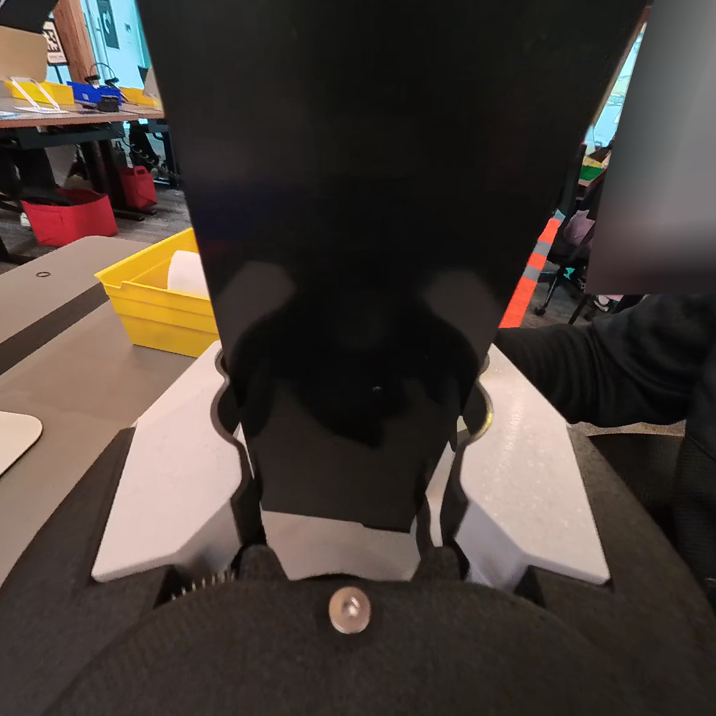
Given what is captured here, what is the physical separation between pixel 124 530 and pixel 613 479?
9.8cm

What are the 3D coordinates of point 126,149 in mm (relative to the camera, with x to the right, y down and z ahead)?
(-2175, -1953, 3265)

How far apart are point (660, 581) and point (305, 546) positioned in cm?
27.6

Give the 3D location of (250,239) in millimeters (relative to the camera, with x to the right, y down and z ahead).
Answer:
(-23, -26, 75)

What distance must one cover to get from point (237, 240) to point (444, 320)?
0.05 m

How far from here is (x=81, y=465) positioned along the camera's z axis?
312 mm

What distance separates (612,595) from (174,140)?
10.7cm

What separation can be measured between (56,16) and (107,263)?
14.201 feet

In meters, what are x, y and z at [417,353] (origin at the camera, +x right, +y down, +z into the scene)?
(0.016, -0.001, 0.095)

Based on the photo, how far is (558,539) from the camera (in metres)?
0.06

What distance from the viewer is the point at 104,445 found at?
33.3cm

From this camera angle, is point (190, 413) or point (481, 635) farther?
point (190, 413)

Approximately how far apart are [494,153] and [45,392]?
0.49 metres

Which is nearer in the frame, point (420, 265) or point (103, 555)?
point (103, 555)

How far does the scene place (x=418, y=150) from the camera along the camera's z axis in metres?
0.06

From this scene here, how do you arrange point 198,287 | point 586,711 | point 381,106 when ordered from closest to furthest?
point 586,711
point 381,106
point 198,287

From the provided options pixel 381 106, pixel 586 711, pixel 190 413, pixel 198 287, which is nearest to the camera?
pixel 586 711

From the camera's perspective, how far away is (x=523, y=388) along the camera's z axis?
10.1 cm

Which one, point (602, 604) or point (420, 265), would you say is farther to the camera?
point (420, 265)

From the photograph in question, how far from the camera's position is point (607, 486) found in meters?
0.07

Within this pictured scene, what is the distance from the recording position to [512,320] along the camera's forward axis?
1.74m

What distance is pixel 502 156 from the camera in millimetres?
63

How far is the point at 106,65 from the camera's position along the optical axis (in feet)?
16.59
